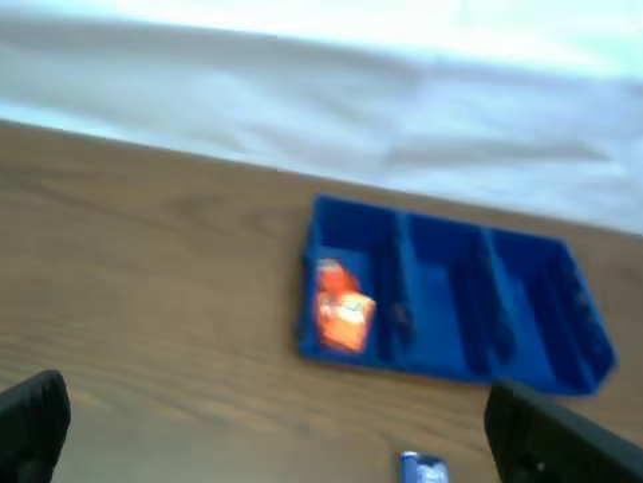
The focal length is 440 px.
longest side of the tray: 11.9 inches.
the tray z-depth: 17.6 inches.
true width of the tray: 6.7 inches.
